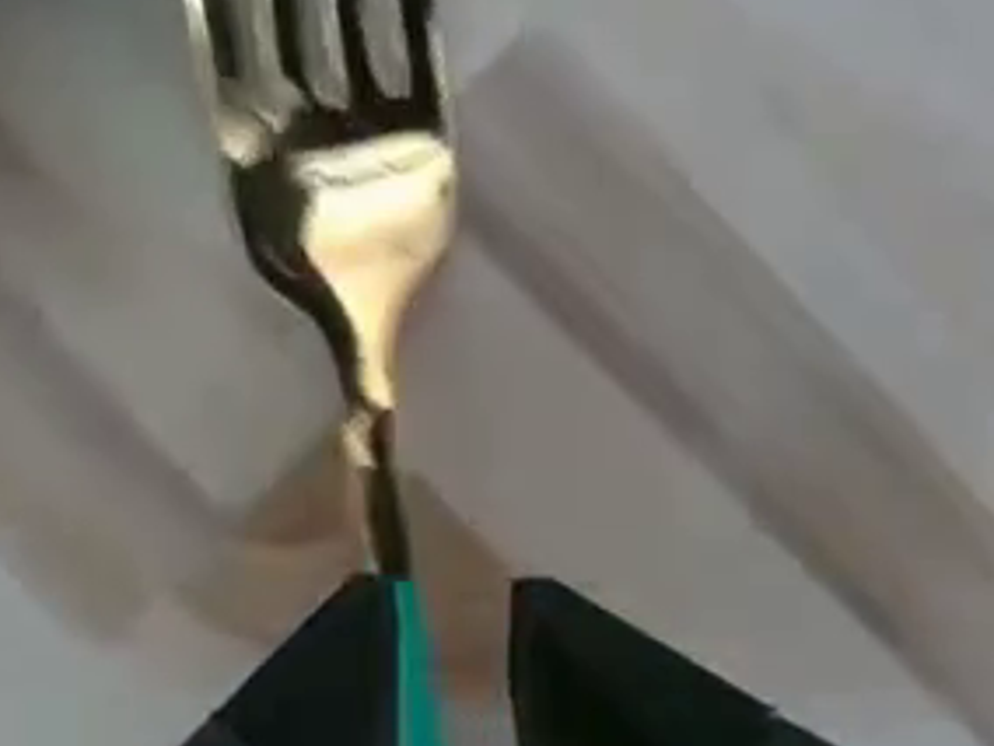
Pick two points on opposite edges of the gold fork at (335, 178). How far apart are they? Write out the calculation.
Actual size ≈ 2.3 cm
Endpoints: (234, 194), (452, 161)
Size in the image = sqrt((452 - 234)^2 + (194 - 161)^2) = 220 px
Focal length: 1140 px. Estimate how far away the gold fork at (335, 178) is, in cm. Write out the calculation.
Distance from the camera = focal length * actual size / size in the image = 1140 * 2.3 / 220 = 11.9 cm
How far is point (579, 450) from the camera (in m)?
0.131
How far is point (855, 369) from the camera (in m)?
0.128
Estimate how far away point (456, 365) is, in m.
0.131
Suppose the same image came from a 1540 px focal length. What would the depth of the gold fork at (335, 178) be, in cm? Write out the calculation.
Distance from the camera = focal length * actual size / size in the image = 1540 * 2.3 / 220 = 16.1 cm
